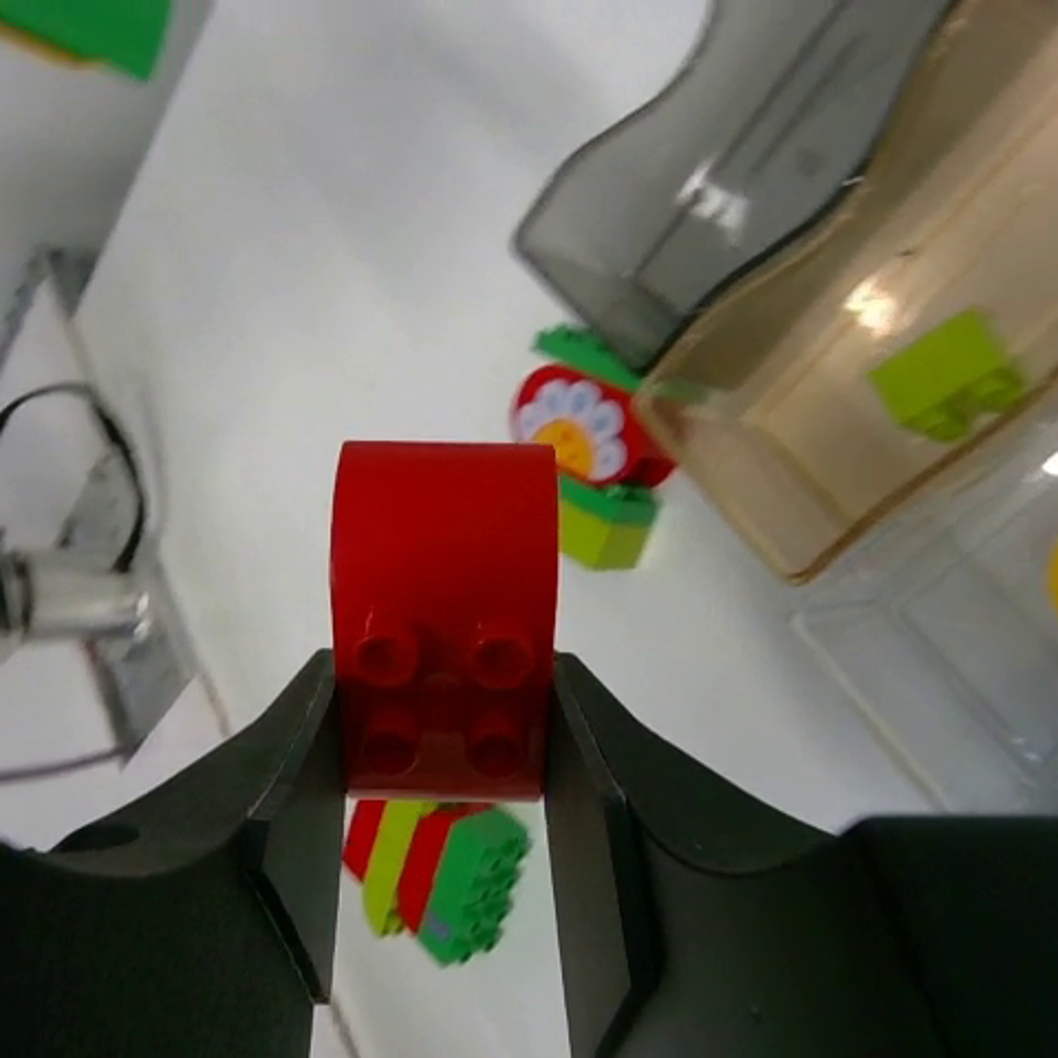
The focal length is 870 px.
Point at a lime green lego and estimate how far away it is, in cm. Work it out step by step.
Pixel: (955, 375)
Endpoints: (919, 338), (972, 419)
Apparent size = √((972 − 919)² + (419 − 338)²) = 97 px
True size ≈ 2.9 cm
Distance from the camera = focal length × true size ÷ apparent size = 870 × 2.9 ÷ 97 = 26.0 cm
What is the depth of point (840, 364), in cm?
29.5
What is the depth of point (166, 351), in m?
0.605
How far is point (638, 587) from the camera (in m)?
0.349
